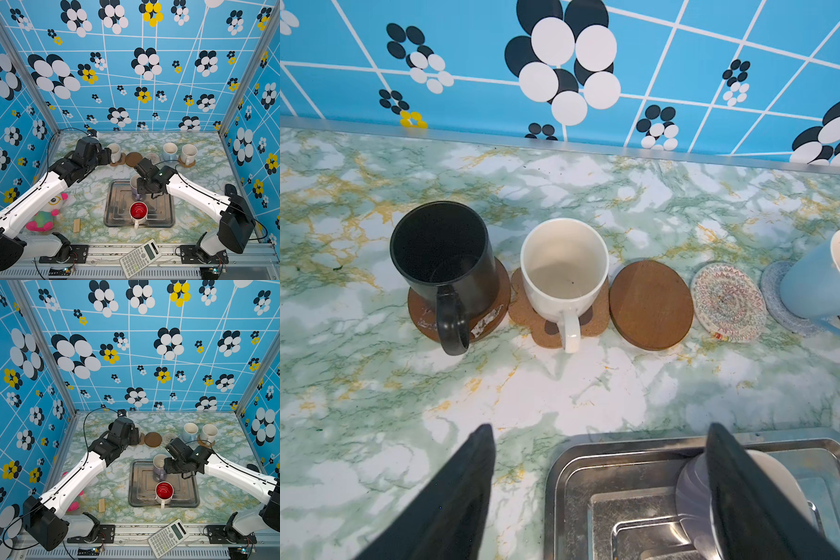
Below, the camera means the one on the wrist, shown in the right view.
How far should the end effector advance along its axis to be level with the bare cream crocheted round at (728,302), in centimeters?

28.9 centimeters

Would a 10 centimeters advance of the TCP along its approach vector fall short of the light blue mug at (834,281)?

yes

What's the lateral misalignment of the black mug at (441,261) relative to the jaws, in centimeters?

17.3 centimeters left

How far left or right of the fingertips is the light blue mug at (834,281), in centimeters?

26.2 centimeters right

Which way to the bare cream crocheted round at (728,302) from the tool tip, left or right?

right

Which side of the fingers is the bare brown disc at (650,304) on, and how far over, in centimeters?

7.1 centimeters right

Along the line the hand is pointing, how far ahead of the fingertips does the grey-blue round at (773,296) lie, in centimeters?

30.6 centimeters

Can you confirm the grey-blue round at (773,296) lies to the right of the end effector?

yes

